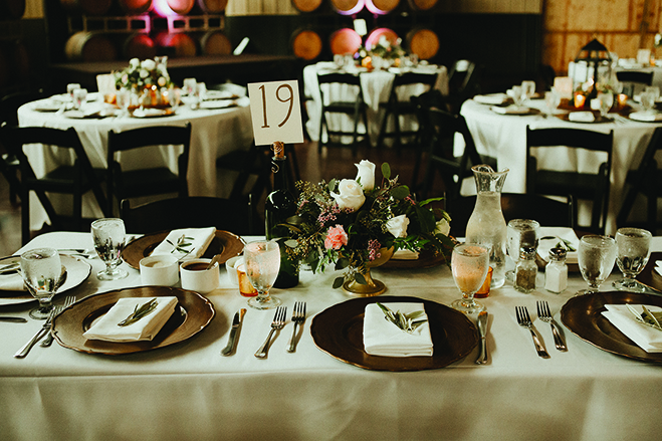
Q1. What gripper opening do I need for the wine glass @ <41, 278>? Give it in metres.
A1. About 0.08 metres.

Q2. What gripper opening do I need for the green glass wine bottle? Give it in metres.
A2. About 0.07 metres.

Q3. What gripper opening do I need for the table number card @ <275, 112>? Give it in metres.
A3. About 0.11 metres.

